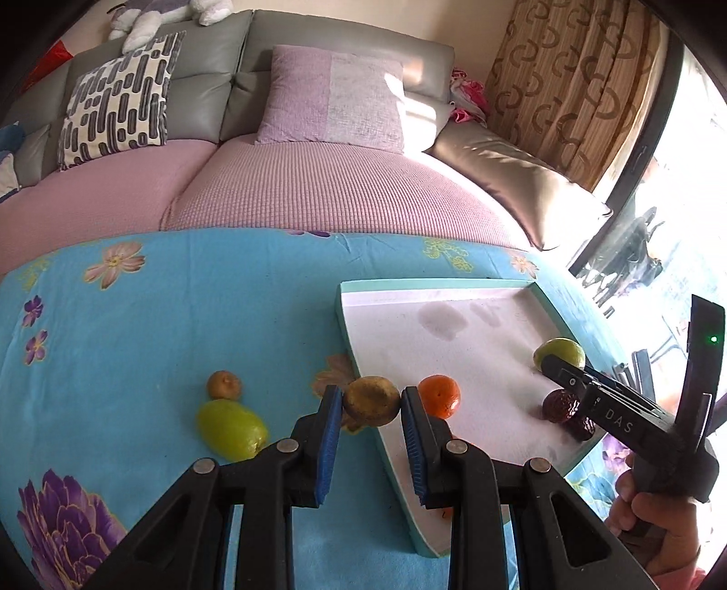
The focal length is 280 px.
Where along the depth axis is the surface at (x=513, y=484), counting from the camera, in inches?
Around 2.4 in

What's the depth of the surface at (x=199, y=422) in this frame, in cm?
Around 14.5 cm

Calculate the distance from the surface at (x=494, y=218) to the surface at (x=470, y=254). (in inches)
Around 8.6 in

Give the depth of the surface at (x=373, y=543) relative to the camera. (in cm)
Around 14.0 cm

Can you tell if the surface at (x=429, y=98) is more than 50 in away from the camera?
No

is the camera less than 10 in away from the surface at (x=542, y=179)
No

